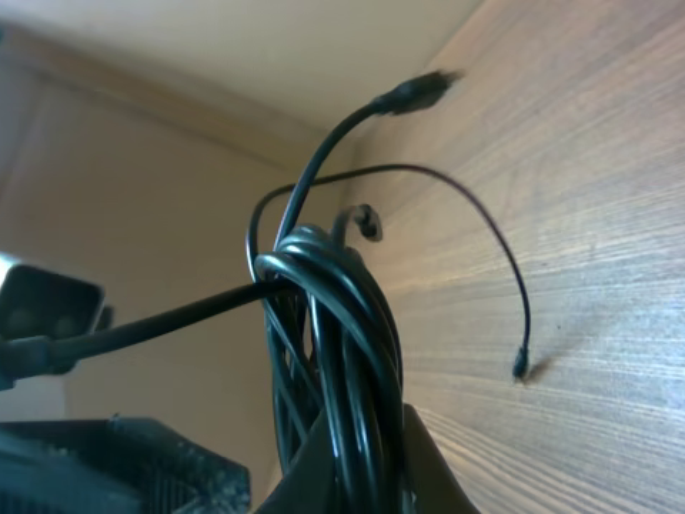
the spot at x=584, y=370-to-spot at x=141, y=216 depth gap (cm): 66.2
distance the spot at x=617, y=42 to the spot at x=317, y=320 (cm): 34.8
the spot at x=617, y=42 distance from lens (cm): 31.5
